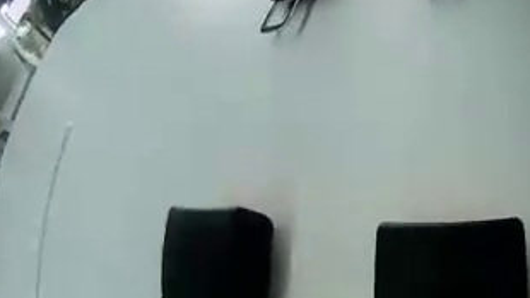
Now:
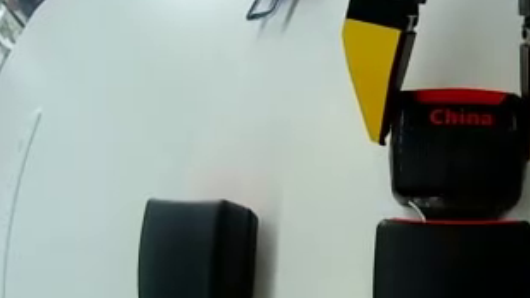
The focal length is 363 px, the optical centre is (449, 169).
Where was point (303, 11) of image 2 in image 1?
[315, 22]
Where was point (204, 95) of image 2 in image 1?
[223, 106]
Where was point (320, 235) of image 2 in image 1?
[332, 236]
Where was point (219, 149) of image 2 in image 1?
[238, 158]
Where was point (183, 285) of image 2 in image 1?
[203, 285]
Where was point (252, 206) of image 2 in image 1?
[267, 212]
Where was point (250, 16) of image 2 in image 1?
[264, 28]
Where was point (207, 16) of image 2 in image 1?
[224, 30]
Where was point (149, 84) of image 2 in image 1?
[171, 98]
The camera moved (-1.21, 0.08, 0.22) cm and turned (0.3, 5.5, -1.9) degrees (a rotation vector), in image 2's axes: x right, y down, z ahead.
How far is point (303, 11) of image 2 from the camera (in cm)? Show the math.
Match in image 1: (315, 22)
Lens distortion: too large to triangulate
Depth ≈ 18.3 cm
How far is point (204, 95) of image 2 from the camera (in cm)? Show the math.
Match in image 1: (223, 106)
Lens distortion: too large to triangulate
Depth ≈ 16.3 cm
